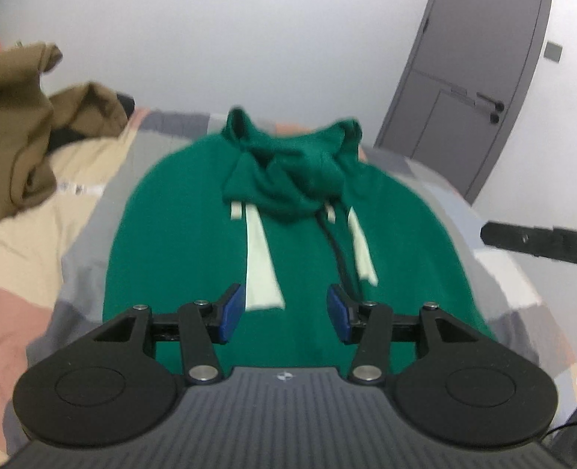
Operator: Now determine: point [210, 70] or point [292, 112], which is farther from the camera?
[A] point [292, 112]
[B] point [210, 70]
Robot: [A]
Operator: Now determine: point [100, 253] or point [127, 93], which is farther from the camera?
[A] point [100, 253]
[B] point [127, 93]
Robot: [B]
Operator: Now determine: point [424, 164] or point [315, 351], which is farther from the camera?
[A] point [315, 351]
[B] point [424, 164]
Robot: [B]
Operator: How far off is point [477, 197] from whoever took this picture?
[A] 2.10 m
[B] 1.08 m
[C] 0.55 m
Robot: [B]
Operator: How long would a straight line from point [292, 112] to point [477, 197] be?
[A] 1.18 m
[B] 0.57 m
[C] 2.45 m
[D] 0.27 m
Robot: [A]
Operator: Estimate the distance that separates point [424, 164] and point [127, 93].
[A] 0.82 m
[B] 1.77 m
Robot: [B]
